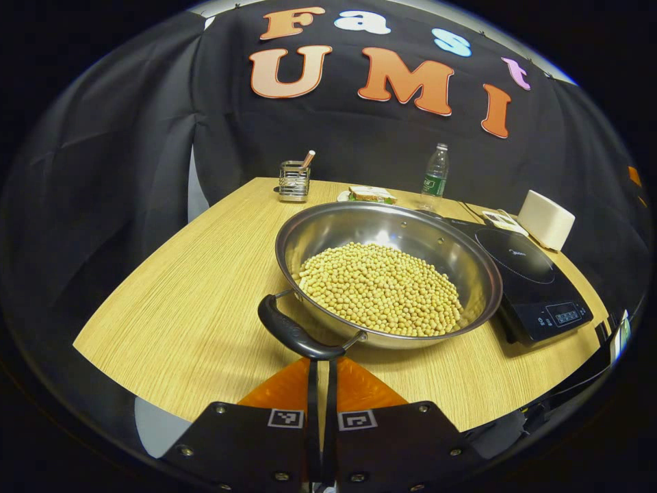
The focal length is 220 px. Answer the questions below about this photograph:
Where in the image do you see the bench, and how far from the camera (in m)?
(190, 308), 0.220 m

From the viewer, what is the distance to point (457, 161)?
67.5cm

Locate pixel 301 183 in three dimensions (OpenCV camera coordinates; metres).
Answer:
(-0.067, -0.182, 0.530)

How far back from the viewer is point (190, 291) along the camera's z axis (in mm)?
246

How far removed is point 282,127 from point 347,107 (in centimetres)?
25.8

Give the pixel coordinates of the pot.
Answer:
[387, 274]

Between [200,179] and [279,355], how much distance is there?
2.805 feet

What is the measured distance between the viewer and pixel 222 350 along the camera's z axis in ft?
0.588

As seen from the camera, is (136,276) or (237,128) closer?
(136,276)

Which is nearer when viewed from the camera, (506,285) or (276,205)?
(506,285)

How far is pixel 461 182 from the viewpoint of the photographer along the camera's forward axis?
717mm

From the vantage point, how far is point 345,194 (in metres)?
0.610

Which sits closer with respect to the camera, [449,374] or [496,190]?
[449,374]

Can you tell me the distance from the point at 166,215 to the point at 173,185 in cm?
13.0

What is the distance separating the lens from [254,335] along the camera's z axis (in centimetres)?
20.4

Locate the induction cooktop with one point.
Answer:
(532, 287)

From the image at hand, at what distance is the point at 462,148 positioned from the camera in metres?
0.639

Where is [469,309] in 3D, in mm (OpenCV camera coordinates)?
(172, 85, 215)

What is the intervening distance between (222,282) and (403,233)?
29.3 centimetres

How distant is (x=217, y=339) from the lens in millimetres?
190
